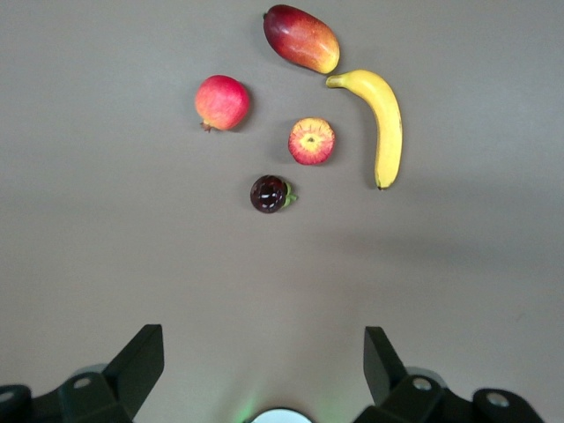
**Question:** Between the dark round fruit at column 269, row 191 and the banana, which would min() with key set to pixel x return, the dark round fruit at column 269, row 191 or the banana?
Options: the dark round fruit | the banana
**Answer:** the dark round fruit

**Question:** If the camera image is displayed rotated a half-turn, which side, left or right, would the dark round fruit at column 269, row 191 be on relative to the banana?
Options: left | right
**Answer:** right

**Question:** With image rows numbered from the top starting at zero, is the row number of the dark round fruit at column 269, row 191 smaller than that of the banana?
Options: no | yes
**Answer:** no

